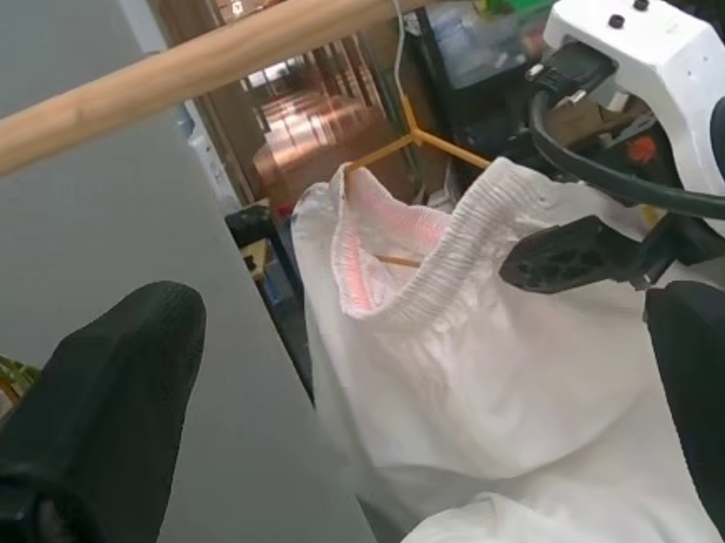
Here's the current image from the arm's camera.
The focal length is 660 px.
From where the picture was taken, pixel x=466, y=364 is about 357 millimeters away.
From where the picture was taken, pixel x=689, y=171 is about 219 millimeters away.
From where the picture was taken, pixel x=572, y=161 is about 216 millimeters away.
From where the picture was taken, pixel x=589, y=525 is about 350 millimeters away.
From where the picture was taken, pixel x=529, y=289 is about 309 millimeters away.
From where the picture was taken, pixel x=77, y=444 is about 65 millimeters away.
